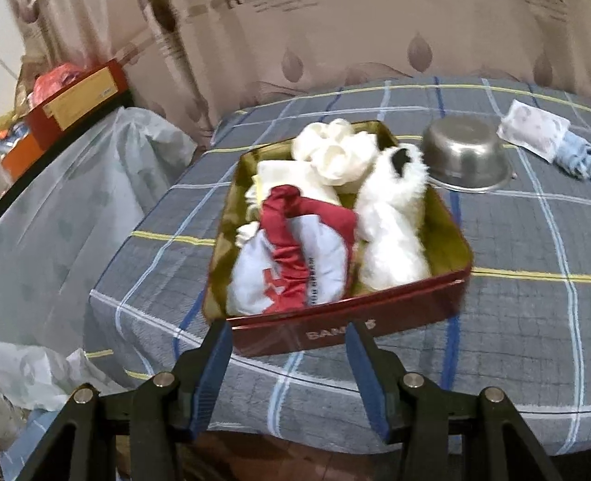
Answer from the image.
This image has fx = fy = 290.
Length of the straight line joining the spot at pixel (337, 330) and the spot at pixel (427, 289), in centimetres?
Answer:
I get 6.1 centimetres.
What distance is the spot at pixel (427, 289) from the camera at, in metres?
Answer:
About 0.147 metres.
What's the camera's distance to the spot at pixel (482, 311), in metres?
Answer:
0.164 metres or so.
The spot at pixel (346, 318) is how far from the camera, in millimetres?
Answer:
Its depth is about 161 millimetres.
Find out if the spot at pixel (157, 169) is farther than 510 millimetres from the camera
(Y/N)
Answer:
Y
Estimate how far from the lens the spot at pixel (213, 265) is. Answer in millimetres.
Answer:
Close to 205 millimetres.
